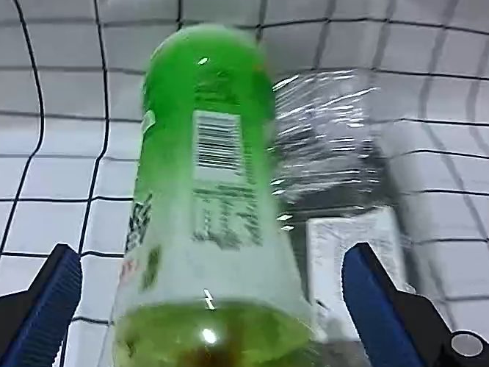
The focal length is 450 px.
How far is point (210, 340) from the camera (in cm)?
11.2
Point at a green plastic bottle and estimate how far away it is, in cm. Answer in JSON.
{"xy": [211, 301], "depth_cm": 11.6}
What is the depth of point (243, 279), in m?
0.12
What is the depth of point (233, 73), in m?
0.19
